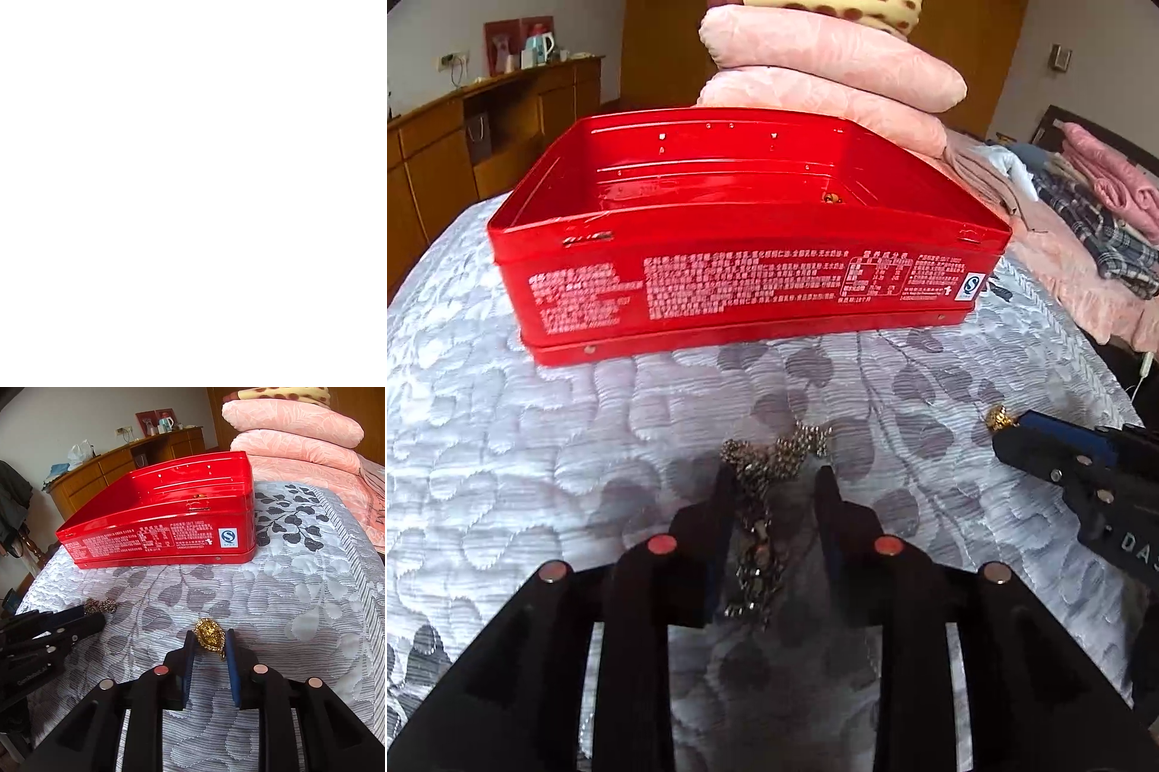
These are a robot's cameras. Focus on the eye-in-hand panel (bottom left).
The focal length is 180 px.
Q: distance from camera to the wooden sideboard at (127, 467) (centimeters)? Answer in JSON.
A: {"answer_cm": 144.8}
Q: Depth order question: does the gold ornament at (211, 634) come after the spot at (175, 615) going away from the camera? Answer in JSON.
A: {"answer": false}
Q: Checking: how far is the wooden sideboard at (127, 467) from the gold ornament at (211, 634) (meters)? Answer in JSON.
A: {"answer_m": 1.865}
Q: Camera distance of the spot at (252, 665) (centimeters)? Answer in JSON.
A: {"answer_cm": 8.1}
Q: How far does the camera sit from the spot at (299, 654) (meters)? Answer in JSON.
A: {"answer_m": 0.097}
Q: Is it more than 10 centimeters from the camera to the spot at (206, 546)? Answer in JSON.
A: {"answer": true}
